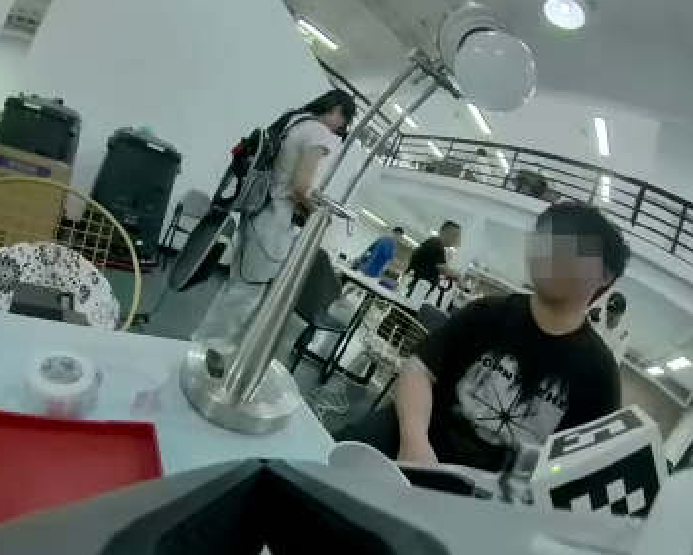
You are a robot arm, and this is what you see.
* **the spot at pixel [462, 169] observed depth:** 5115 mm
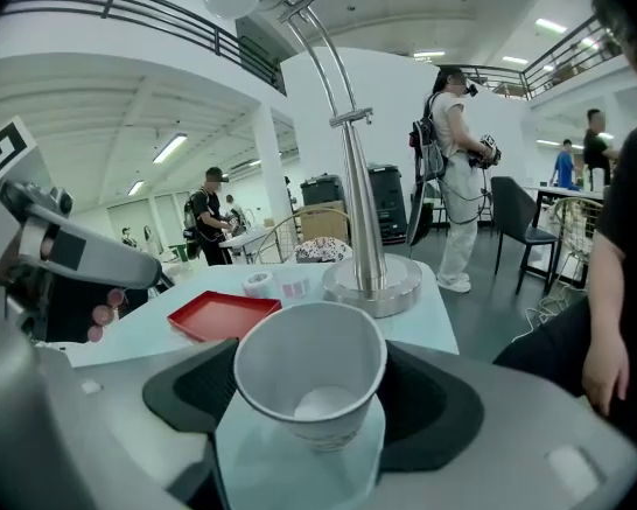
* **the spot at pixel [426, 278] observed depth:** 260 mm
